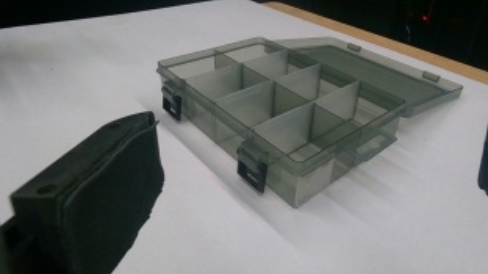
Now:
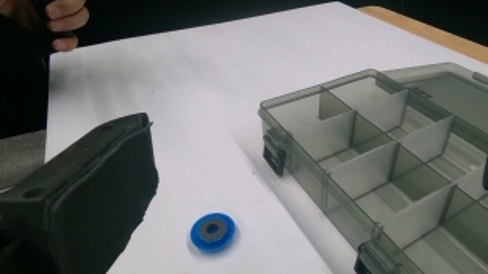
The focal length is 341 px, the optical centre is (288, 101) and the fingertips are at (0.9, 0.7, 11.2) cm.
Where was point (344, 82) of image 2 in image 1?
[237, 47]
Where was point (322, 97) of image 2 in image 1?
[217, 59]
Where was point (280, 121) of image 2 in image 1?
[177, 74]
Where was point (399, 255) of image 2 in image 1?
[266, 146]
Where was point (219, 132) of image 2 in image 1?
[122, 95]
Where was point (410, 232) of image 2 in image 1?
[284, 145]
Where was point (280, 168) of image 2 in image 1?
[178, 114]
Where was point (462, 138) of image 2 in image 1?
[332, 84]
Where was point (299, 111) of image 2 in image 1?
[196, 70]
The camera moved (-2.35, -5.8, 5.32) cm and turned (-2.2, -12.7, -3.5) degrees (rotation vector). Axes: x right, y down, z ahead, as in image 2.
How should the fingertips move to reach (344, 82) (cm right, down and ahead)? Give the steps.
Same point in image 1: (237, 47)
Lens distortion: small
Without the rotation = (237, 47) rotated by (2.2, 12.7, 3.5) degrees = (317, 33)
Shift in y = 33 - 82 = -49 px
Pixels from centre = 33 - 101 = -68 px
Depth = (focal length · move down - pixels from centre · move ahead) / shift = (341 · (-5.8) - (-68) · 5.32) / (-49) = (-1977.8 - (-361.76)) / (-49) = -1616.04 / (-49) = 33.0 cm
Right of the camera = (x - centre x) · depth / focal length = (344 - 288) · 33.0 / 341 = 5.4 cm
Down from the camera = (y - centre y) · depth / focal length = (82 - 101) · 33.0 / 341 = -1.8 cm
Offset = (right, down, depth) - fingertips = (5.4, -1.8, 33.0) - (0.9, 0.7, 11.2) = (4.5, -2.5, 21.8) cm
Between the fingers? no
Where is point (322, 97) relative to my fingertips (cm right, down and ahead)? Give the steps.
Same point in image 1: (217, 59)
Lens distortion: small
Without the rotation = (217, 59) rotated by (2.2, 12.7, 3.5) degrees = (296, 45)
Shift in y = 45 - 97 = -52 px
Pixels from centre = 45 - 101 = -56 px
Depth = (focal length · move down - pixels from centre · move ahead) / shift = (341 · (-5.8) - (-56) · 5.32) / (-52) = (-1977.8 - (-297.92)) / (-52) = -1679.88 / (-52) = 32.3 cm
Right of the camera = (x - centre x) · depth / focal length = (322 - 288) · 32.3 / 341 = 3.2 cm
Down from the camera = (y - centre y) · depth / focal length = (97 - 101) · 32.3 / 341 = -0.4 cm
Offset = (right, down, depth) - fingertips = (3.2, -0.4, 32.3) - (0.9, 0.7, 11.2) = (2.3, -1.1, 21.1) cm
Between the fingers? no
